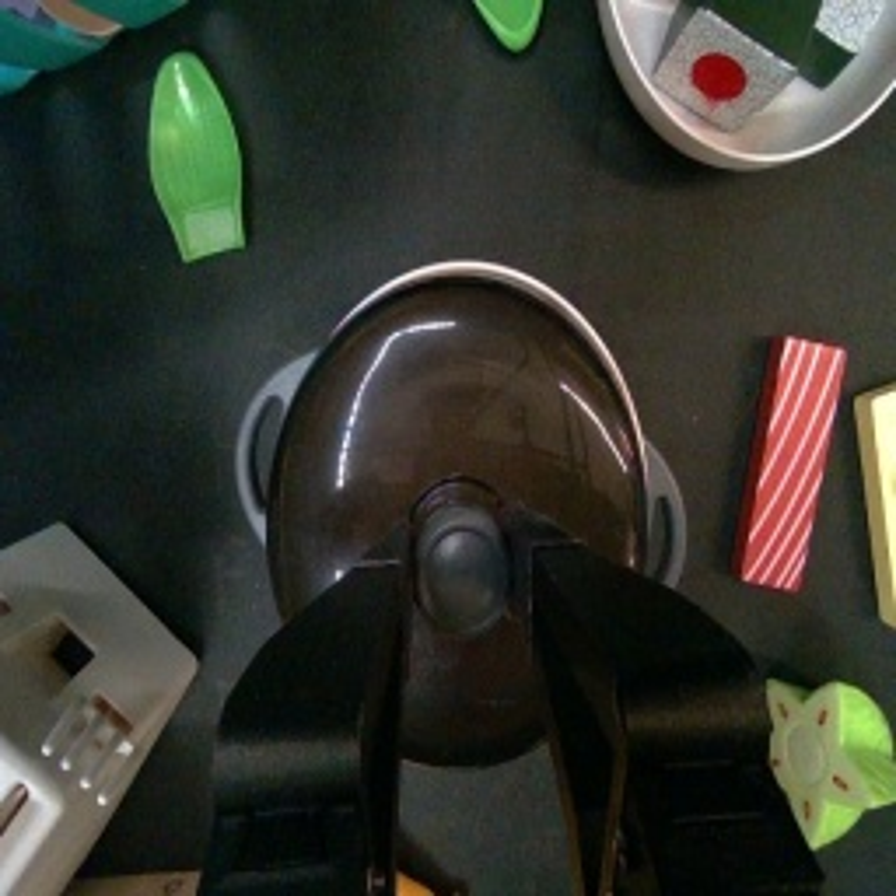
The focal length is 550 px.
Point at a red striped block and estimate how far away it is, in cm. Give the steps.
Position in the image: (796, 456)
Edge pixels: (752, 456), (824, 471)
Apparent span = sqrt((824 - 752)^2 + (471 - 456)^2) = 74 px
Physical span: about 2.9 cm
Depth = focal length * physical span / apparent span = 550 * 2.9 / 74 = 21.6 cm
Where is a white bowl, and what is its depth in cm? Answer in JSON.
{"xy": [705, 145], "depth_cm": 18.8}
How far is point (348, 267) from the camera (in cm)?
22.1
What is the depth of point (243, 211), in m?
0.218
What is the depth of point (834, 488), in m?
0.234
